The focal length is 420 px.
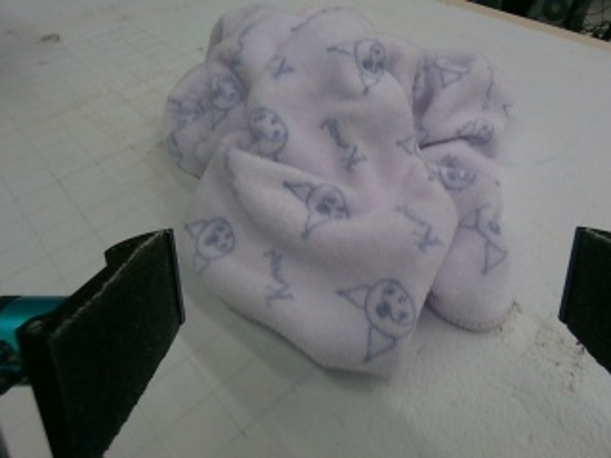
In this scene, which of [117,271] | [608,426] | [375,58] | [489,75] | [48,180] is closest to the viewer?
[117,271]

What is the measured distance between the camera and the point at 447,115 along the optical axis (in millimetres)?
221

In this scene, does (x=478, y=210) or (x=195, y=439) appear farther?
(x=478, y=210)

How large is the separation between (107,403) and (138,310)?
0.052 ft

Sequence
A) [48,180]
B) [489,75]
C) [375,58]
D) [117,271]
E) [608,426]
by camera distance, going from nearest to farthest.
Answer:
[117,271], [608,426], [375,58], [489,75], [48,180]

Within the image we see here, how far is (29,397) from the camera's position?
16.4 cm

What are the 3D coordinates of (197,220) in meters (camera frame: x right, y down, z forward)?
(-0.046, -0.004, 0.182)

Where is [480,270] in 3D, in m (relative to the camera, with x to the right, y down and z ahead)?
(0.072, 0.017, 0.167)

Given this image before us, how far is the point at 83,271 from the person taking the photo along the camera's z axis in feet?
0.674

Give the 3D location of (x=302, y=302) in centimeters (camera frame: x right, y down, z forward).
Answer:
(-0.1, 2.8, 15.6)

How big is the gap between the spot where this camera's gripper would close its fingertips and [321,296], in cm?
4.8

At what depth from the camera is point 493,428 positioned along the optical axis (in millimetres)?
144

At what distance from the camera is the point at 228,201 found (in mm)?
175

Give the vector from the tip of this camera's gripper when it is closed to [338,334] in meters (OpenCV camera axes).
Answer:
(-0.002, 0.032, 0.038)

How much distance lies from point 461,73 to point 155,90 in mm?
228

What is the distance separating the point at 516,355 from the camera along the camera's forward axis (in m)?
0.162

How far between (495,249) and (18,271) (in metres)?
0.222

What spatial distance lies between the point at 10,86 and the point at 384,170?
13.19 inches

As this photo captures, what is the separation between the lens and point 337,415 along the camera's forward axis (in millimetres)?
151

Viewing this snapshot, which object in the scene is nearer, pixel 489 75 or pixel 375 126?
pixel 375 126

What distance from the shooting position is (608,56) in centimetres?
33.5

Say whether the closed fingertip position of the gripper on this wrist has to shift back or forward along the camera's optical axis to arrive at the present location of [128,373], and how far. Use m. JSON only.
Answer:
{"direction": "back", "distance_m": 0.039}

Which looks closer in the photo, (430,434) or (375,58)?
(430,434)

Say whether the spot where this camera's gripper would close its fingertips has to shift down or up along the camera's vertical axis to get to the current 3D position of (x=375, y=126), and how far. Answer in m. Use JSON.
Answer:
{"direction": "up", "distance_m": 0.048}

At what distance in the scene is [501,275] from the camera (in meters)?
0.169

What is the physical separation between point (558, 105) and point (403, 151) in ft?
0.631
